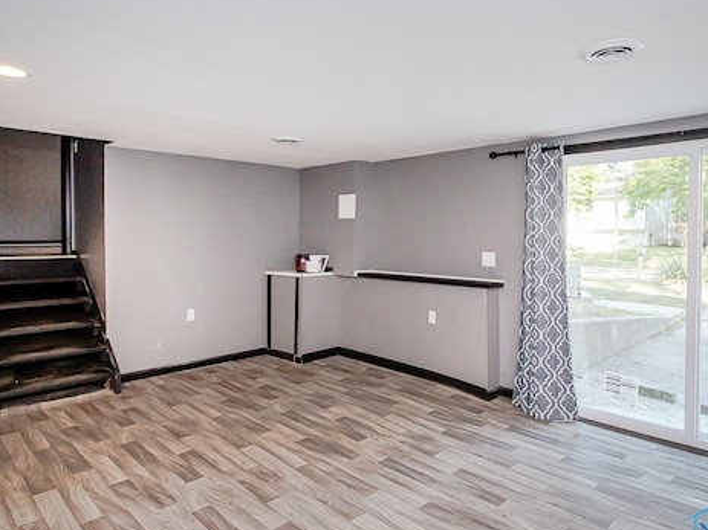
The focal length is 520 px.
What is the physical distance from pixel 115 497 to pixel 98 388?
202 cm

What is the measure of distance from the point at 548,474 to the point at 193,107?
9.99 ft

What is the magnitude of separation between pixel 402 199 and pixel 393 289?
91 cm

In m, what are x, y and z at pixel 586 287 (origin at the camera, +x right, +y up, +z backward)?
(1.81, -0.18, -3.98)

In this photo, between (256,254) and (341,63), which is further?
(256,254)

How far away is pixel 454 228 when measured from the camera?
15.5 feet

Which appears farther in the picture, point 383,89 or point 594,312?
point 594,312

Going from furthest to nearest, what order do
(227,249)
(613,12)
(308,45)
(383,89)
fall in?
1. (227,249)
2. (383,89)
3. (308,45)
4. (613,12)

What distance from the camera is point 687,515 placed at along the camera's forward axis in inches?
99.8

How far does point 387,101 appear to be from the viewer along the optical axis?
300 centimetres

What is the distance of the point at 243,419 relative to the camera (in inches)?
152

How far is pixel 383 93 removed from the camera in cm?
283

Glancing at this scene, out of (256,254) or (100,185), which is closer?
(100,185)

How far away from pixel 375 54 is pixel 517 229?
2447mm

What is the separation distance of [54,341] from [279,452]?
8.63 feet

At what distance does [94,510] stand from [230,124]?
2.49m

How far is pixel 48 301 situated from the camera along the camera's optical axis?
4.73m

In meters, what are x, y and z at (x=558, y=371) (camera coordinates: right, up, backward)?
(1.55, -0.81, -3.86)

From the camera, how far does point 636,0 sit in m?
1.69

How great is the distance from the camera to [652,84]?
102 inches

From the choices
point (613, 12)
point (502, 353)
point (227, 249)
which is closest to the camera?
point (613, 12)

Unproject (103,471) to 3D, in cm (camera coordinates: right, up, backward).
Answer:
(-146, -121, -302)

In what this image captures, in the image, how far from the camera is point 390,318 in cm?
521
